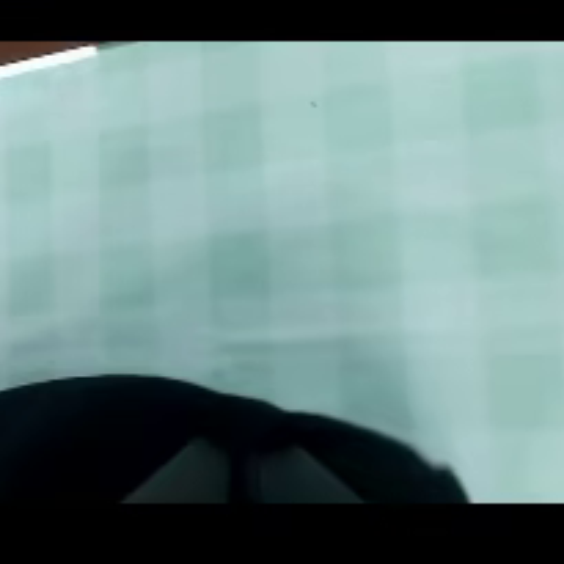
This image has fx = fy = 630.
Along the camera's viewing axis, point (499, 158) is 36.0 centimetres out.
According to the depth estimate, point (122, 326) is 40.1 centimetres from the camera.
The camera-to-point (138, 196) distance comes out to 40.7 centimetres.
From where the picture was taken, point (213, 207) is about 39.5 centimetres away.
